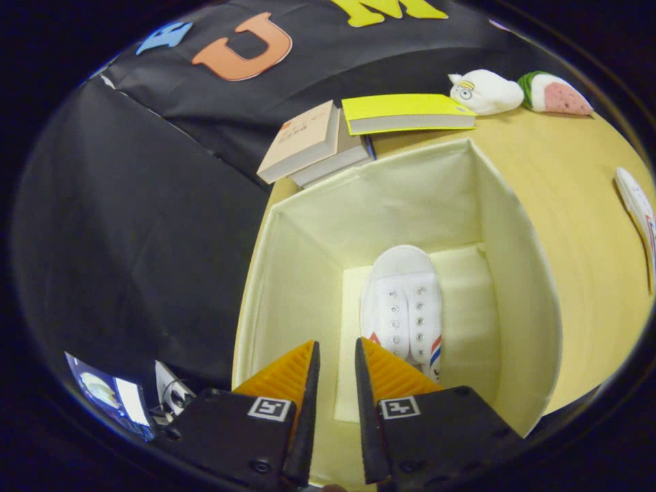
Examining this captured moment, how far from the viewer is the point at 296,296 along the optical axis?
211mm

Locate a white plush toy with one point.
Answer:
[486,92]

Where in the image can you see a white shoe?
(403, 307)

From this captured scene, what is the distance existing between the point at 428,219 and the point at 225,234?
2.560 ft

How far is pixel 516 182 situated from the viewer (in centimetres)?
23.5

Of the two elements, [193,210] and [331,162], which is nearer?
[331,162]

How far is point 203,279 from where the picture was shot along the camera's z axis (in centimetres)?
72.0

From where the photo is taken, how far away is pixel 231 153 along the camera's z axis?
2.529ft

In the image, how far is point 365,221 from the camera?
0.726 feet

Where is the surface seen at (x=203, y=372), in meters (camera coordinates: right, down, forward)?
(-0.516, 0.580, 0.639)

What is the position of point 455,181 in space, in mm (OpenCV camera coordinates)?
(109, -65, 160)

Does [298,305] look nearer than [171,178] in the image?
Yes

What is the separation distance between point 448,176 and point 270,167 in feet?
1.095

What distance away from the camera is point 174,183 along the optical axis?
0.633m

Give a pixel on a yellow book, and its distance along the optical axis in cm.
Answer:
[405,112], 32.7 cm

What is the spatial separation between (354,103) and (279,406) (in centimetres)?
56.0

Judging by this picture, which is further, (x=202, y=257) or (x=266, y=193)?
(x=266, y=193)

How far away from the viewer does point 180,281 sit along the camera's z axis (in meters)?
0.650

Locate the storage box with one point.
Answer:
(510, 272)

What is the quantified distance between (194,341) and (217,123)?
0.952 m

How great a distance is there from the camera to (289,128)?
47.5 cm

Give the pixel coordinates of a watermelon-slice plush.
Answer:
[555,94]
